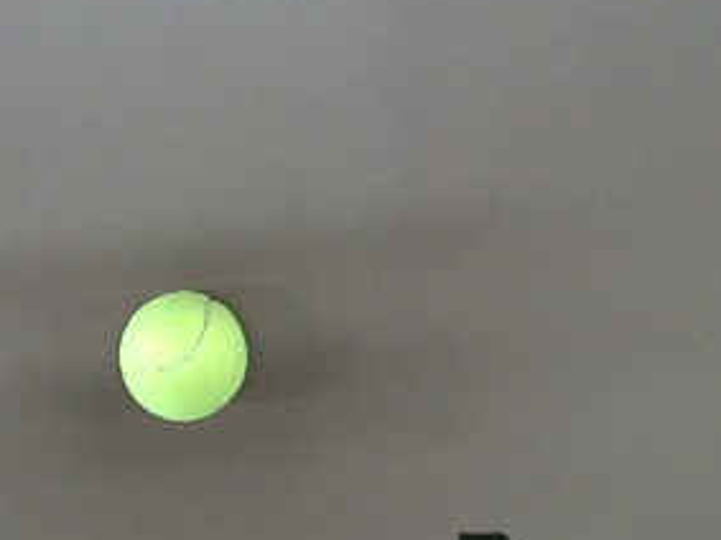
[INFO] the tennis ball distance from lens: 50.9 cm
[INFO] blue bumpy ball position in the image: blue bumpy ball not visible
